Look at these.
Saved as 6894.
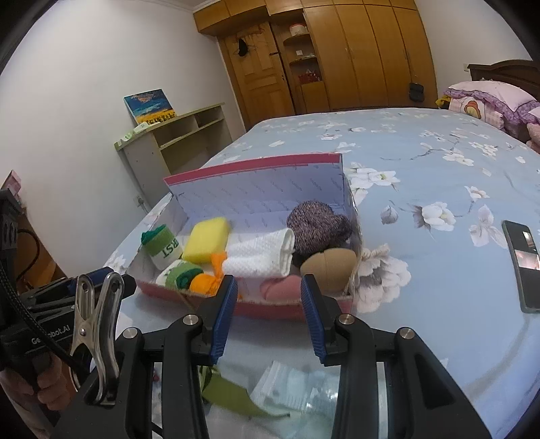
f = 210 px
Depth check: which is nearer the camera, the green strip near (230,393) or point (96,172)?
green strip near (230,393)

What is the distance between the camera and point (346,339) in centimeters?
6.9

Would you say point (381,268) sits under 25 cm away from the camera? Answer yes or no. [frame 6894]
Yes

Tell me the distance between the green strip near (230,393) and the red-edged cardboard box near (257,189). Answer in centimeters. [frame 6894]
25.0

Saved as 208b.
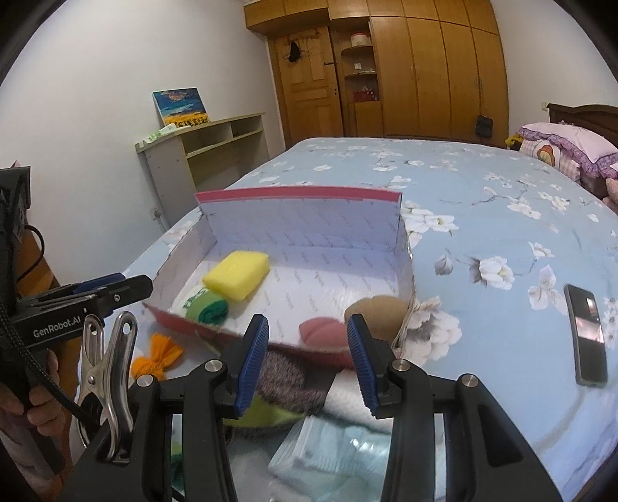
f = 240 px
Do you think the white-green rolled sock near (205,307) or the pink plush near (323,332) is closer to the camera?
pink plush

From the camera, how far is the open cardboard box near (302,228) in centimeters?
30.8

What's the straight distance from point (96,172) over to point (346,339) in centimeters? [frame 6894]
161.3

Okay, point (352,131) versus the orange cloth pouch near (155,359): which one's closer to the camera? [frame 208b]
orange cloth pouch near (155,359)

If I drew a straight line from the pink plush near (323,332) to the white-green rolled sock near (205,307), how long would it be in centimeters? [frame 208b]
12.0

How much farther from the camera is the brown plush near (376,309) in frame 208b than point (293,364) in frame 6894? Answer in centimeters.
3.7

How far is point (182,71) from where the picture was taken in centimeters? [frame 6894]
174.4

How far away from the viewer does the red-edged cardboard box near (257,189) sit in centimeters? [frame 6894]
29.2

